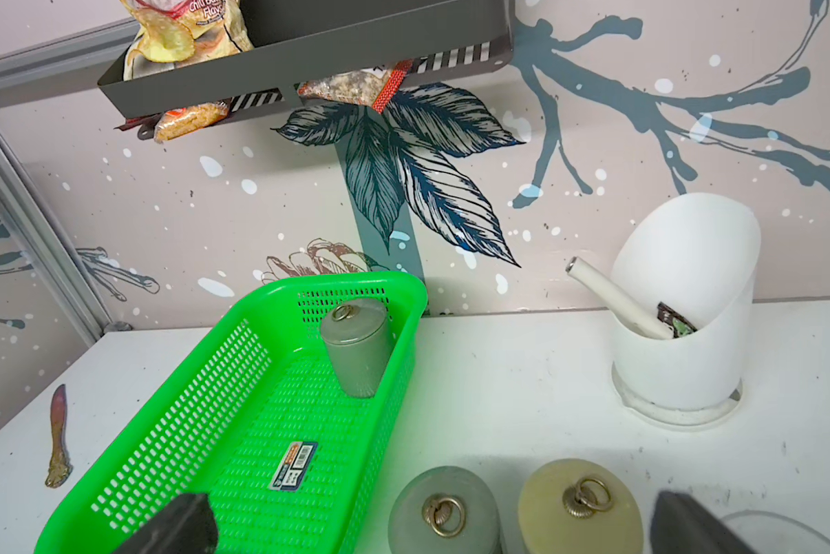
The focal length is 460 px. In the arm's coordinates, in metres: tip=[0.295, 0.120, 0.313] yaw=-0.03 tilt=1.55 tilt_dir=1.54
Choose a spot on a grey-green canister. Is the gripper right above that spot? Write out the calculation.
Grey-green canister: at (446, 535)
Where the gripper would land: below the image
Error right in the image ≈ -0.027 m
Error up in the image ≈ 0.127 m
Image right, in the arm's axes = (cos(yaw), sin(yaw)) = (cos(-0.03), sin(-0.03)) = (1.000, -0.030)
Image up, in the arm's axes = (-sin(yaw), cos(yaw)) = (0.030, 1.000)
Move = error right × image right + error up × image up = -0.027 × (1.000, -0.030) + 0.127 × (0.030, 1.000) = (-0.023, 0.128) m
Target = tip + move = (0.295, 0.120) + (-0.023, 0.128) = (0.272, 0.248) m
Length of the move = √((-0.023)² + 0.128²) = 0.130 m
Lined up (within 0.02 m)? 0.130 ≥ 0.02, so no
